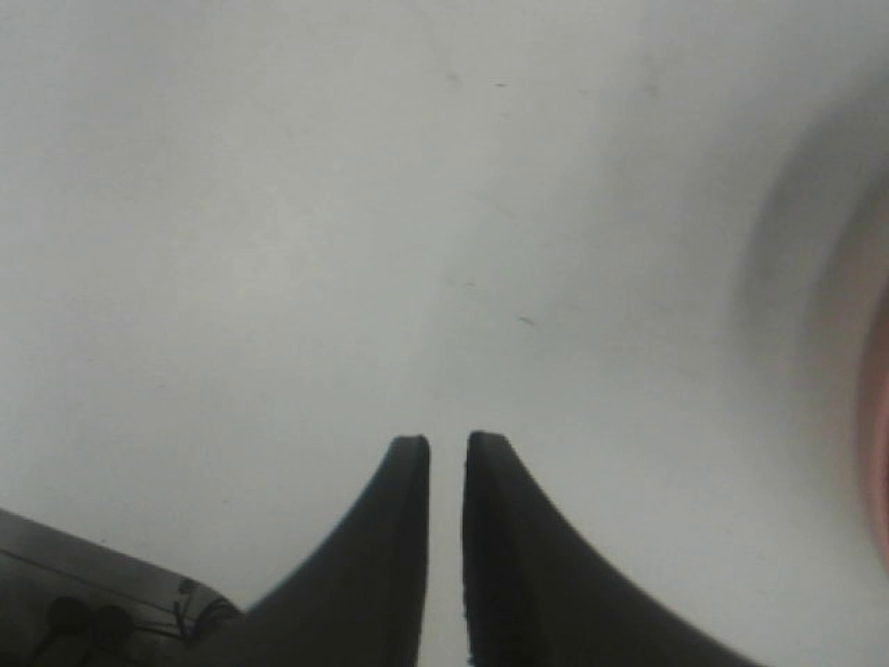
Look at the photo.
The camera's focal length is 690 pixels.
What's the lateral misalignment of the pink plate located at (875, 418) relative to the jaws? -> 13.8 cm right
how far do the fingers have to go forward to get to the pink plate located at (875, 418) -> 9.0 cm
